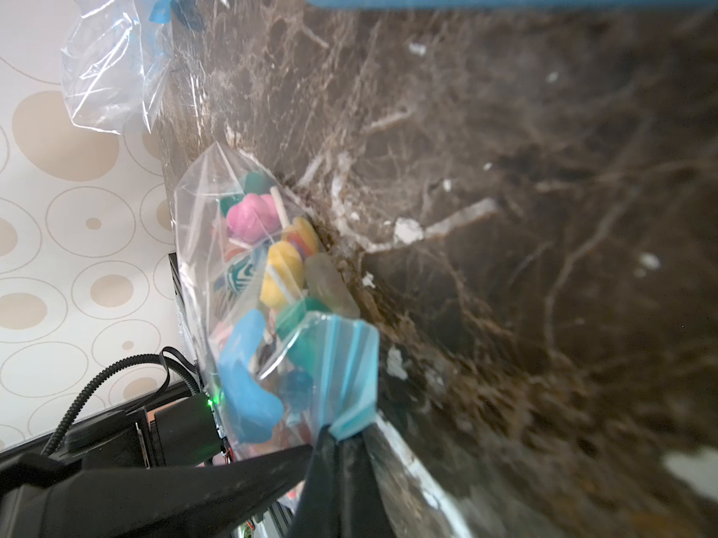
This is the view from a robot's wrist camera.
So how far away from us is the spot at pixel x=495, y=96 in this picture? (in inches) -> 2.2 inches
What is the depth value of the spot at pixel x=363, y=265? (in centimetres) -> 9.7 centimetres
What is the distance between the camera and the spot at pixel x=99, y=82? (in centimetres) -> 20.9 centimetres
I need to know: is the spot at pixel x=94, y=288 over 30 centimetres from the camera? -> yes
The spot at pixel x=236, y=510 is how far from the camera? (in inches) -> 4.2 inches
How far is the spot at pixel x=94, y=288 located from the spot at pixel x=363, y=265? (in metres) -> 0.558 metres
